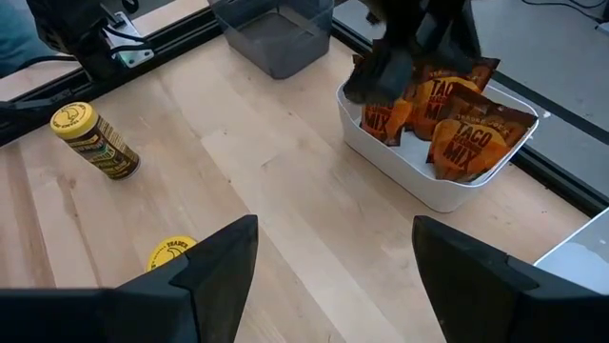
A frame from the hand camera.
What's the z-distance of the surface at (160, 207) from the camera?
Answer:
40.5 cm
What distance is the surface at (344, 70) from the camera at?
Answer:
50.8 cm
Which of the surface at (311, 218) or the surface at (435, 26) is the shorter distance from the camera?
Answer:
The surface at (435, 26)
